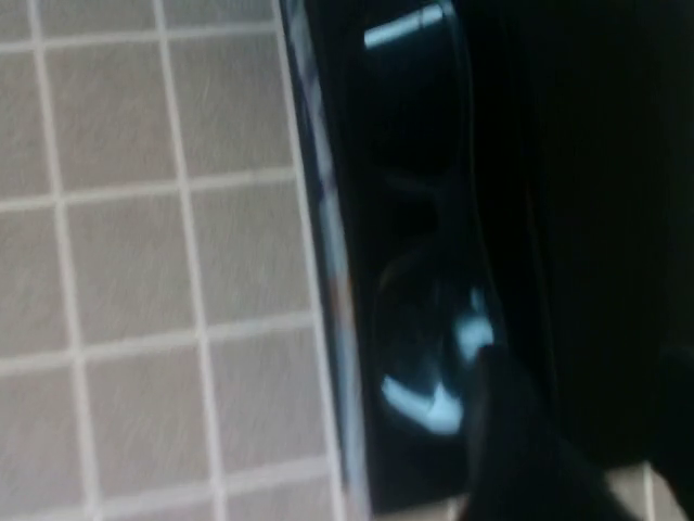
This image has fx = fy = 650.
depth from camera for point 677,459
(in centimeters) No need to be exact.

Roughly 11 centimeters

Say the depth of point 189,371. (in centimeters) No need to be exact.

Roughly 22 centimeters

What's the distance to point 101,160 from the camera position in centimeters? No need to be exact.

Roughly 21 centimeters

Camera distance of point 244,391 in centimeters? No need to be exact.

Roughly 22 centimeters

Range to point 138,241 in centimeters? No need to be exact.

Roughly 21 centimeters

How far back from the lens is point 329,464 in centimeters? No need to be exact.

Roughly 22 centimeters

